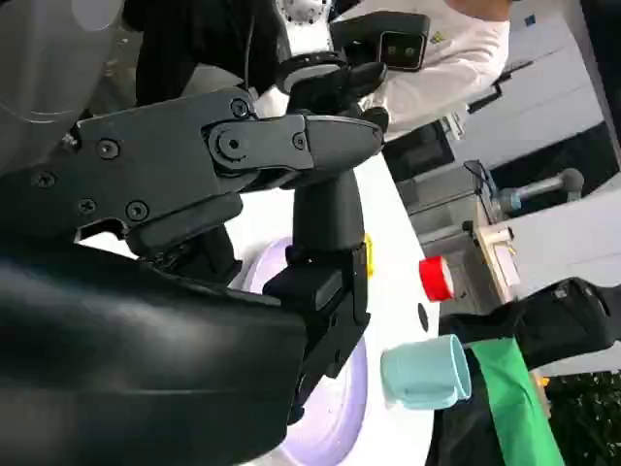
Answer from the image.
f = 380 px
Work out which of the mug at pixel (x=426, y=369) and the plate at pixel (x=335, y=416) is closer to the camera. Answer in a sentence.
Of the mug at pixel (x=426, y=369) and the plate at pixel (x=335, y=416), the one in front from the camera's view is the plate.

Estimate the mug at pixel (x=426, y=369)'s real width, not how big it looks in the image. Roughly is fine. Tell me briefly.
The width of the mug at pixel (x=426, y=369) is 11 cm.

